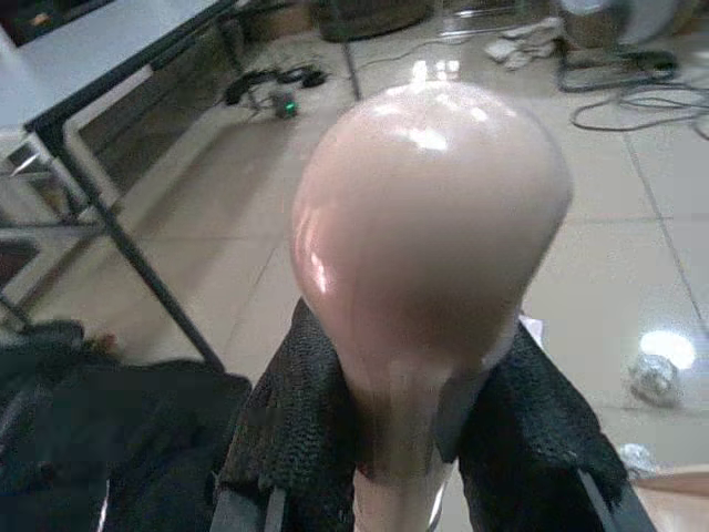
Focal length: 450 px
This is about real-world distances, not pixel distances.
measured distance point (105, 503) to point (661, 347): 954 millimetres
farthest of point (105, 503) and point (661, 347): point (661, 347)
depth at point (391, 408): 61 millimetres
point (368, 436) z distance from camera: 69 millimetres
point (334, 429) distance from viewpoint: 61 millimetres
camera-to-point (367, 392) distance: 61 millimetres
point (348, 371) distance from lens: 62 millimetres
